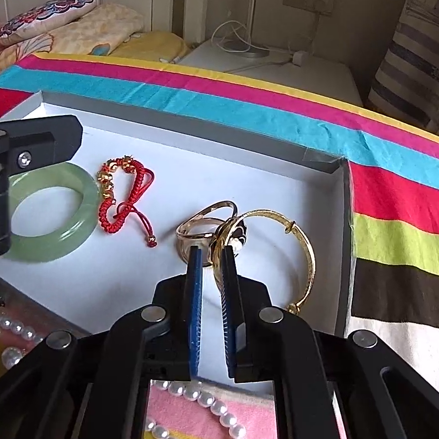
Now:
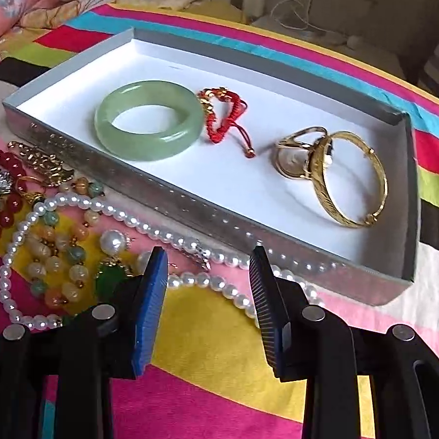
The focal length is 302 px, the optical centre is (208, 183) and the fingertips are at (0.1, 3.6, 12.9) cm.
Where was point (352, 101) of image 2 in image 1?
[279, 153]
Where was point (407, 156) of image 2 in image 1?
[343, 218]
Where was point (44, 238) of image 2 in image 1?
out of view
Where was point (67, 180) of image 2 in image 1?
out of view
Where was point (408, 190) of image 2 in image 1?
[342, 266]
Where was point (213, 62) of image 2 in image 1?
[122, 123]
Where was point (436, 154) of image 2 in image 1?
[387, 194]
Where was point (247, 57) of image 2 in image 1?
[157, 115]
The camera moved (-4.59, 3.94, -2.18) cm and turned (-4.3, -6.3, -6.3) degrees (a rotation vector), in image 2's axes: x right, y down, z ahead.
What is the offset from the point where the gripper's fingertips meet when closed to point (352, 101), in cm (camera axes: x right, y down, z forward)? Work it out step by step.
Same point in image 1: (279, 153)
Lens distortion: too large to triangulate
Estimated depth ≈ 23.6 cm
Right of the camera ≈ 12.6 cm
Down from the camera ≈ -7.1 cm
Offset = (right, down, depth) − fingertips = (12.6, -7.1, 23.6) − (0.1, 3.6, 12.9) = (12.5, -10.7, 10.7) cm
Between the fingers? no
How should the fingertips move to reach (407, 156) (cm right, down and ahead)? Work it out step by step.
Same point in image 1: (343, 218)
Lens distortion: too large to triangulate
Estimated depth ≈ 18.6 cm
Right of the camera ≈ 14.6 cm
Down from the camera ≈ -1.9 cm
Offset = (right, down, depth) − fingertips = (14.6, -1.9, 18.6) − (0.1, 3.6, 12.9) = (14.5, -5.5, 5.7) cm
Between the fingers? no
